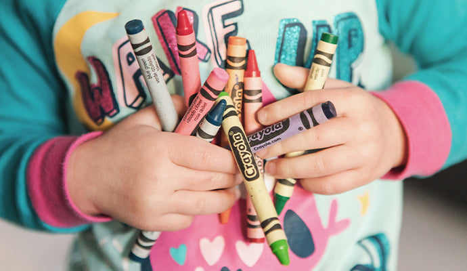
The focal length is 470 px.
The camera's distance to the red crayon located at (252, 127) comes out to 229 millimeters.
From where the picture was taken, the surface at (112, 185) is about 231 millimeters away.
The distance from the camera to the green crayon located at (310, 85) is 228 millimeters.
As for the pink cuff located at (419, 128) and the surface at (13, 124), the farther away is the surface at (13, 124).
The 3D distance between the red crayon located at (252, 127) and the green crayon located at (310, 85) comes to 35 millimeters.
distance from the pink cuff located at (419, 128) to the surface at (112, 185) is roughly 164 millimeters
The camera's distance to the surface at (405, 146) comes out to 261 millimeters.
